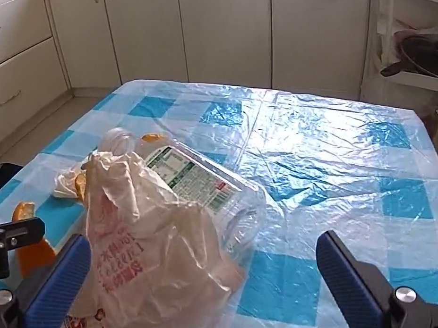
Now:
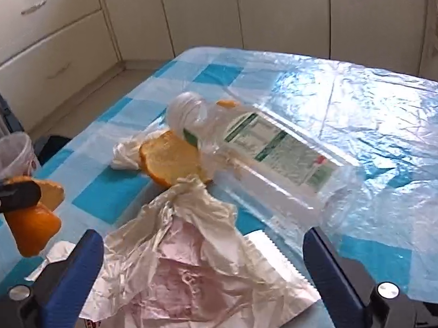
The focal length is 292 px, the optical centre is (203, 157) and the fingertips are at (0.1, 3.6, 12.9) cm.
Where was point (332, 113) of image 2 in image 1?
[253, 140]
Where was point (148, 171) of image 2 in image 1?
[82, 199]
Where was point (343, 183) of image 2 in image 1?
[243, 205]
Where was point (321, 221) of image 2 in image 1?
[225, 238]
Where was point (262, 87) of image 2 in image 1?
[191, 118]
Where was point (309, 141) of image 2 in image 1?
[213, 170]
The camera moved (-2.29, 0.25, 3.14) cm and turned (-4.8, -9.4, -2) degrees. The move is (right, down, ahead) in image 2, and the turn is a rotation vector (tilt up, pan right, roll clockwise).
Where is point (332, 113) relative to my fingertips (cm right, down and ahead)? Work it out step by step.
Match in image 1: (253, 140)
Lens distortion: too large to triangulate
Depth by eye ~ 27.9 cm
Right of the camera ~ 13.4 cm
Down from the camera ~ -4.6 cm
Offset = (right, down, depth) - fingertips = (13.4, -4.6, 27.9) - (0.1, 3.6, 12.9) = (13.3, -8.2, 15.0) cm
Between the fingers? no
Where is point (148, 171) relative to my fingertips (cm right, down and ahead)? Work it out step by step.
Match in image 1: (82, 199)
Lens distortion: too large to triangulate
Depth by eye ~ 21.8 cm
Right of the camera = (x - centre x) * depth / focal length = (148 - 203) * 21.8 / 292 = -4.1 cm
Down from the camera = (y - centre y) * depth / focal length = (171 - 157) * 21.8 / 292 = 1.0 cm
Offset = (right, down, depth) - fingertips = (-4.1, 1.0, 21.8) - (0.1, 3.6, 12.9) = (-4.2, -2.6, 8.9) cm
Between the fingers? no
